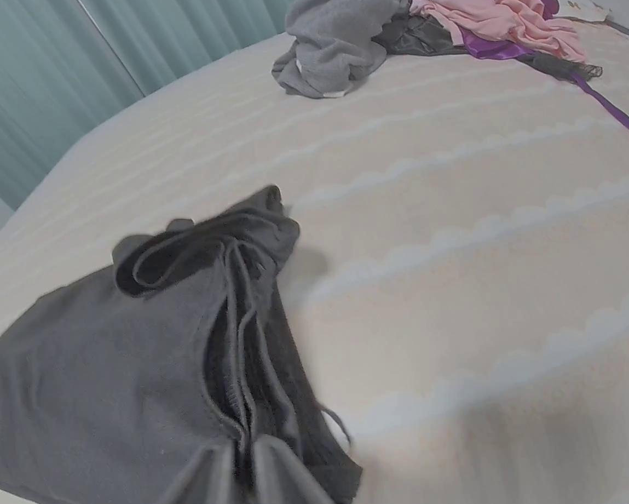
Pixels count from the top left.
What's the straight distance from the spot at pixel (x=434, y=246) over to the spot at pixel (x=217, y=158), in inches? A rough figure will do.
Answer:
10
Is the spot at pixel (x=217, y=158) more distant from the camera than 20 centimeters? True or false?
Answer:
True.
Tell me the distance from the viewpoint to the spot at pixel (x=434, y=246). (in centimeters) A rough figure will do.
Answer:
16
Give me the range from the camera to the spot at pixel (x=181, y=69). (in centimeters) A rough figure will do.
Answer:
129
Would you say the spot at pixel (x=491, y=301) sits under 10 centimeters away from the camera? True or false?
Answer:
False.
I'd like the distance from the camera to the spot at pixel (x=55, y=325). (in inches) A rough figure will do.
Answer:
6
